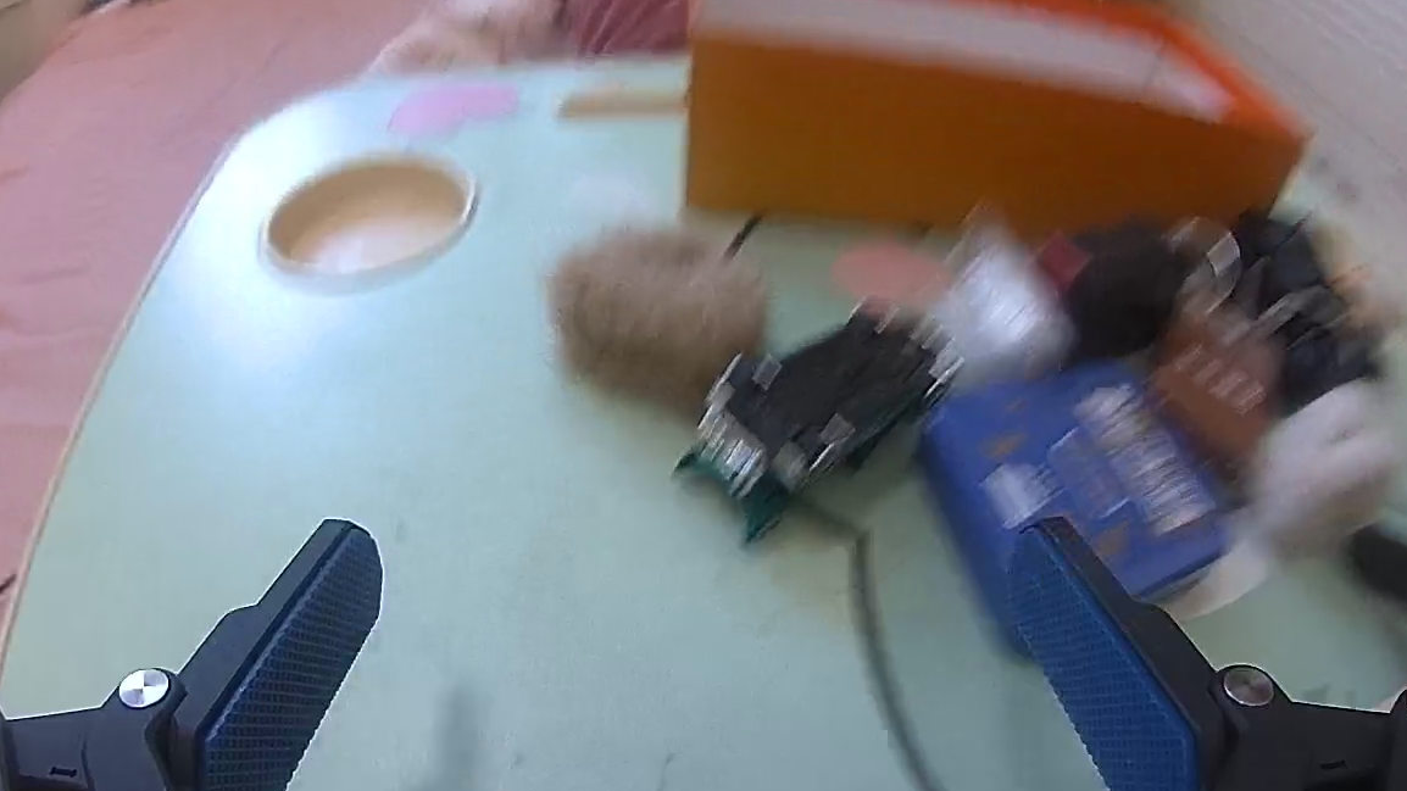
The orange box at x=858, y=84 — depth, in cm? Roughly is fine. around 23cm
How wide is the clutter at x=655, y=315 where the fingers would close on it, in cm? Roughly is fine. around 6cm
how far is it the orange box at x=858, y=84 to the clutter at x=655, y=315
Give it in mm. around 104mm
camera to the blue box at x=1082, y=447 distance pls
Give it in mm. around 161mm
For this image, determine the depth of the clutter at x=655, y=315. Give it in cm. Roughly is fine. around 19cm
